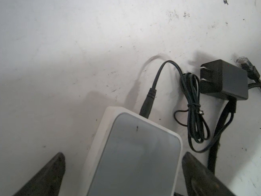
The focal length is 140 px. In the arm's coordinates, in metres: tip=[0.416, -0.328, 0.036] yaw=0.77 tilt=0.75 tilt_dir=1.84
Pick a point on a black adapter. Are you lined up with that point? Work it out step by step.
Black adapter: pixel (224, 80)
Spot straight below the gripper: (111, 151)
Error right in the picture ≈ 0.115 m
Error up in the picture ≈ 0.058 m
Picture right, in the arm's axes = (cos(yaw), sin(yaw)) = (cos(0.77), sin(0.77)) = (0.718, 0.696)
Picture up, in the arm's axes = (-sin(yaw), cos(yaw)) = (-0.696, 0.718)
Move = error right × picture right + error up × picture up = 0.115 × (0.718, 0.696) + 0.058 × (-0.696, 0.718) = (0.042, 0.122) m
New position = tip + move = (0.416, -0.328) + (0.042, 0.122) = (0.458, -0.206) m
Distance to move = √(0.042² + 0.122²) = 0.129 m
Lined up (within 0.02 m)? 0.129 ≥ 0.02, so no
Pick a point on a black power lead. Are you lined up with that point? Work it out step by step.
Black power lead: pixel (151, 89)
Spot straight below the gripper: (111, 151)
Error right in the picture ≈ 0.037 m
Error up in the picture ≈ 0.049 m
Picture right, in the arm's axes = (cos(yaw), sin(yaw)) = (cos(0.77), sin(0.77)) = (0.718, 0.696)
Picture up, in the arm's axes = (-sin(yaw), cos(yaw)) = (-0.696, 0.718)
Move = error right × picture right + error up × picture up = 0.037 × (0.718, 0.696) + 0.049 × (-0.696, 0.718) = (-0.008, 0.061) m
New position = tip + move = (0.416, -0.328) + (-0.008, 0.061) = (0.408, -0.267) m
Distance to move = √((-0.008)² + 0.061²) = 0.062 m
Lined up (within 0.02 m)? 0.062 ≥ 0.02, so no
